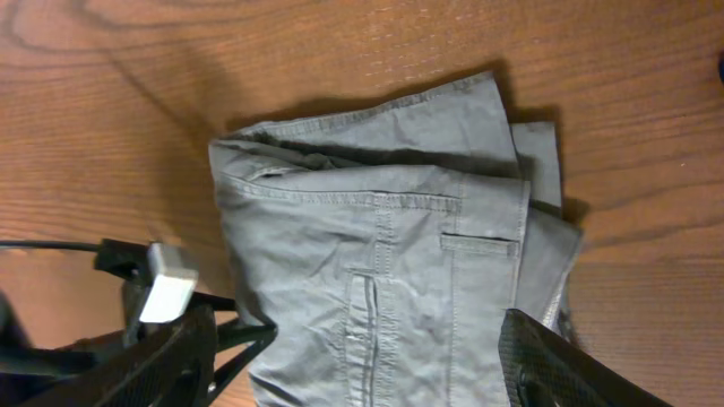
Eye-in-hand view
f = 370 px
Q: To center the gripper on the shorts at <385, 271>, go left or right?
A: Right.
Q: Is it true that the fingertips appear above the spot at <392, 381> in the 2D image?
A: Yes.
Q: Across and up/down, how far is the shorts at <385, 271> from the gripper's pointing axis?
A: Right by 0.018 meters, down by 0.087 meters.
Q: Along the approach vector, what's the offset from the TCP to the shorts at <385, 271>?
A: Roughly 0.152 meters.
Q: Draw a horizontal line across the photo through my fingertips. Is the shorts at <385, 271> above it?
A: Yes.
